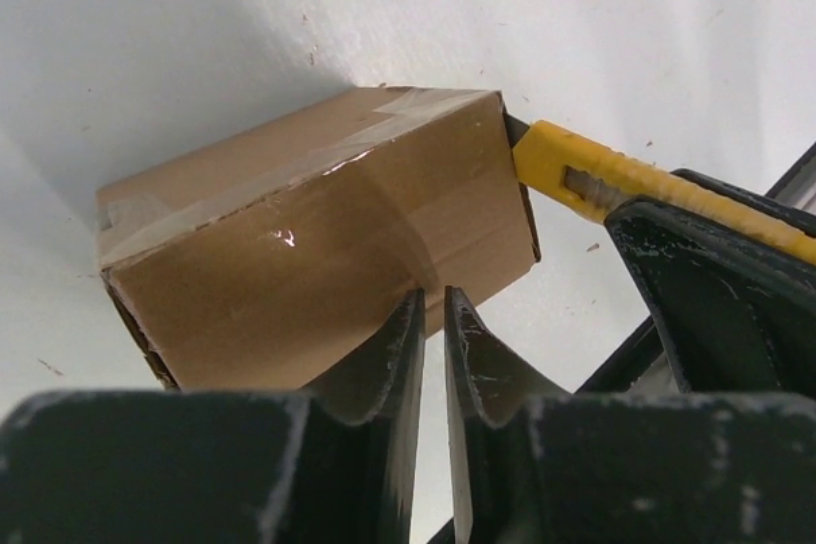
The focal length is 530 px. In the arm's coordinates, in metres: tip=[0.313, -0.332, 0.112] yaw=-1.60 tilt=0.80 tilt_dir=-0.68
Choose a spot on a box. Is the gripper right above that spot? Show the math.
Box: pixel (259, 253)
Going straight down, the gripper lands at: (424, 285)
Gap right in the image ≈ -0.046 m
Gap up in the image ≈ 0.018 m
Image right, in the arm's axes = (cos(yaw), sin(yaw)) = (cos(-1.60), sin(-1.60)) = (-0.029, -1.000)
Image up, in the arm's axes = (-sin(yaw), cos(yaw)) = (1.000, -0.029)
Move = gap right × image right + gap up × image up = -0.046 × (-0.029, -1.000) + 0.018 × (1.000, -0.029) = (0.019, 0.045) m
Target = tip + move = (0.313, -0.332) + (0.019, 0.045) = (0.332, -0.287) m
Distance to move = √(0.019² + 0.045²) = 0.049 m
Lined up (within 0.02 m)? 0.049 ≥ 0.02, so no
